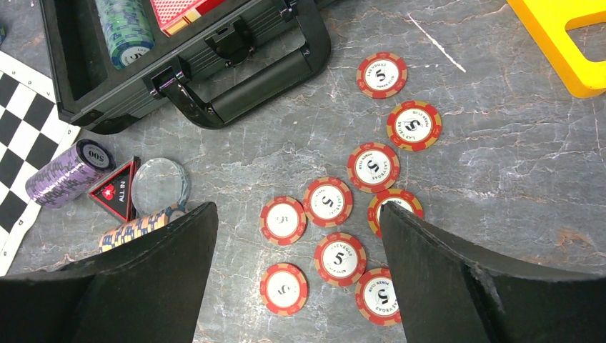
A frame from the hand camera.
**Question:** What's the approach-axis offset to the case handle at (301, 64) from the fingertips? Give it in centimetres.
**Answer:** Still 14.5 centimetres.

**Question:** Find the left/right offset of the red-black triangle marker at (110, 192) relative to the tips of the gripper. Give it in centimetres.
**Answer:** It comes to 18.7 centimetres left.

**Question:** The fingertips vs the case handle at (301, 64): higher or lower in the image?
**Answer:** In the image, the fingertips appear lower than the case handle at (301, 64).

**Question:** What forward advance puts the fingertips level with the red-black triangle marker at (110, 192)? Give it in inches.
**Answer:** 3.7 inches in the pointing direction.

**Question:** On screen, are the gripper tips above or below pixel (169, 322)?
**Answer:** In the photo, the gripper tips are above pixel (169, 322).

